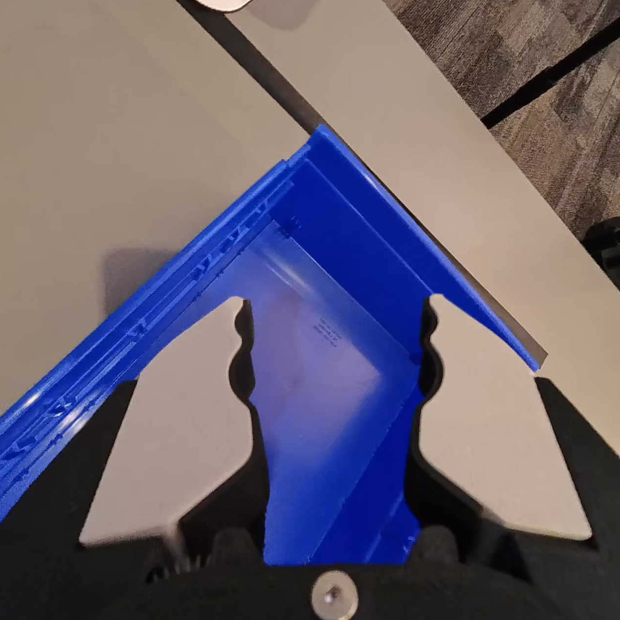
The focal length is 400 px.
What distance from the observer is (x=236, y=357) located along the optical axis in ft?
0.33

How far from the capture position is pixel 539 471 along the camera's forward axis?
0.07 metres

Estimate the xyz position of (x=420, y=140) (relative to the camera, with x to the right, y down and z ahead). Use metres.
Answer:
(0.110, -0.166, 0.386)

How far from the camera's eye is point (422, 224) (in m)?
0.37

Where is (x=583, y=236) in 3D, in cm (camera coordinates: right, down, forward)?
(117.3, -31.8, 161.1)

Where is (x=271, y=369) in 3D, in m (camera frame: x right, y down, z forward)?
(-0.027, 0.044, 0.293)

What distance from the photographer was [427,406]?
8.2 cm

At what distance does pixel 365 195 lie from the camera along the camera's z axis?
23.7 cm

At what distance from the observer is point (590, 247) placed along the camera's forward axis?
2.415 ft

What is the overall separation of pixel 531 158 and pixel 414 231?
5.450ft

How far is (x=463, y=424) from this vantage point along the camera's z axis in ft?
0.25

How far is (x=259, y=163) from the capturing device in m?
0.32

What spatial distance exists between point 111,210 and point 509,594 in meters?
0.29

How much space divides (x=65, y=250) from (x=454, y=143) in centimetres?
36.0

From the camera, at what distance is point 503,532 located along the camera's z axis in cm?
5.9
